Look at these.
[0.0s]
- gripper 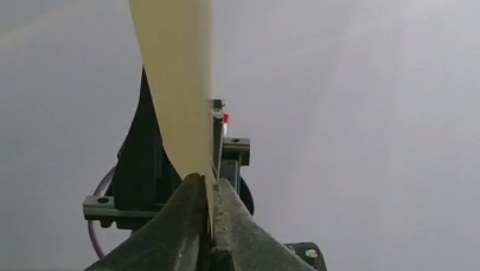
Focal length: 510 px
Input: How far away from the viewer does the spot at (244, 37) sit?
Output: around 86.0 centimetres
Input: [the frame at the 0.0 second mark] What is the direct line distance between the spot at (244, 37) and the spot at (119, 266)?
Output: around 80.1 centimetres
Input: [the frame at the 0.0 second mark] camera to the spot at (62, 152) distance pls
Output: around 86.9 centimetres
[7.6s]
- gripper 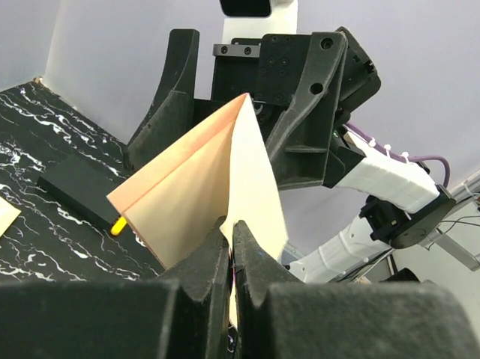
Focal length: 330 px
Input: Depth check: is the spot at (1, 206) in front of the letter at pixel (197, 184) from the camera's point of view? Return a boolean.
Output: false
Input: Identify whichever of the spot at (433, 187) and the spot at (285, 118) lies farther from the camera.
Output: the spot at (433, 187)
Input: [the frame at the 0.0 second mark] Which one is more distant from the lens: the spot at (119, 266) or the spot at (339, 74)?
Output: the spot at (339, 74)
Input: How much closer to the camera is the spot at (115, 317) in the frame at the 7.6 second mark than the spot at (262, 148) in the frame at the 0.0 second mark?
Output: 79.8 centimetres
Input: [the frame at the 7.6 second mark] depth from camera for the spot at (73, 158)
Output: around 68.1 centimetres
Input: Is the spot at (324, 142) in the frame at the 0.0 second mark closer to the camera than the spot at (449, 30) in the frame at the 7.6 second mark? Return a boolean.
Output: false
